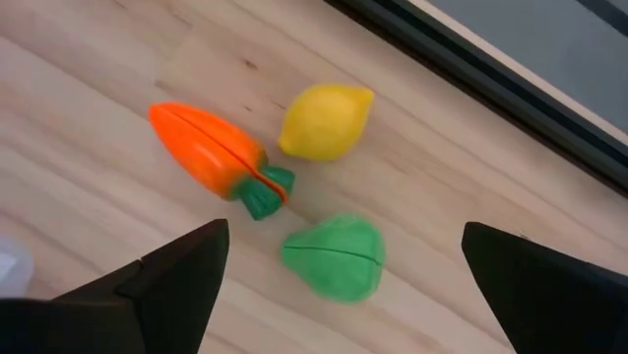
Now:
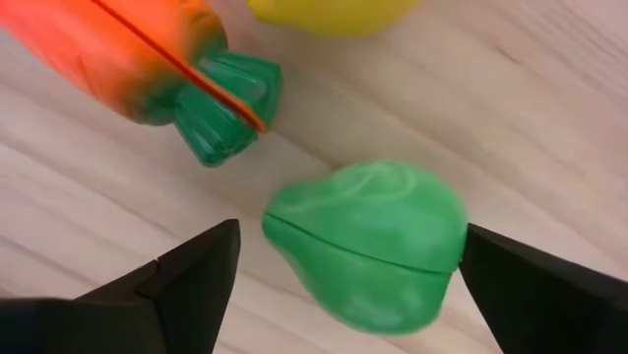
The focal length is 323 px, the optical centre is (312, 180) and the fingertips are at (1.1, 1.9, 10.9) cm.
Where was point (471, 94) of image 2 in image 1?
[385, 187]
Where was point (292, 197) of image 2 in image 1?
[297, 234]
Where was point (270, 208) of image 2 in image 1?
[286, 243]
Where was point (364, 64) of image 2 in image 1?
[332, 173]
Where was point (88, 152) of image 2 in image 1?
[175, 220]
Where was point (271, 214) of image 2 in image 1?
[286, 246]
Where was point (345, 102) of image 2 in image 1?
[322, 190]
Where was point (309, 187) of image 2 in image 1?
[305, 228]
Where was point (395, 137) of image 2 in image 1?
[348, 208]
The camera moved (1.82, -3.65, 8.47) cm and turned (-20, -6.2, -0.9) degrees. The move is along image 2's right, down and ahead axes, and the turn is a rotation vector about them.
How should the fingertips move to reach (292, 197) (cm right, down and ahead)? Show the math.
Same point in image 1: (297, 234)
Lens distortion: small
Without the rotation = (297, 234) rotated by (20, 6.2, 0.9) degrees = (332, 120)
Disparity in y = 120 - 197 = -77 px
Pixels from centre = 120 - 180 = -60 px
Depth = (focal length × move down - pixels from centre × move ahead) / disparity = (323 × (-3.65) - (-60) × 8.47) / (-77) = (-1178.95 - (-508.2)) / (-77) = -670.75 / (-77) = 8.7 cm
Right of the camera = (x - centre x) × depth / focal length = (292 - 312) × 8.7 / 323 = -0.5 cm
Down from the camera = (y - centre y) × depth / focal length = (197 - 180) × 8.7 / 323 = 0.5 cm
Offset = (right, down, depth) - fingertips = (-0.5, 0.5, 8.7) - (1.1, 1.9, 10.9) = (-1.6, -1.4, -2.2) cm
Is that point where the fingertips would close? no
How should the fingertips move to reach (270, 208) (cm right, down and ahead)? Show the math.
Same point in image 1: (286, 243)
Lens distortion: small
Without the rotation = (286, 243) rotated by (20, 6.2, 0.9) degrees = (321, 129)
Disparity in y = 129 - 208 = -79 px
Pixels from centre = 129 - 180 = -51 px
Depth = (focal length × move down - pixels from centre × move ahead) / disparity = (323 × (-3.65) - (-51) × 8.47) / (-79) = (-1178.95 - (-431.97)) / (-79) = -746.98 / (-79) = 9.5 cm
Right of the camera = (x - centre x) × depth / focal length = (270 - 312) × 9.5 / 323 = -1.2 cm
Down from the camera = (y - centre y) × depth / focal length = (208 - 180) × 9.5 / 323 = 0.8 cm
Offset = (right, down, depth) - fingertips = (-1.2, 0.8, 9.5) - (1.1, 1.9, 10.9) = (-2.3, -1.1, -1.4) cm
Is that point where the fingertips would close? maybe
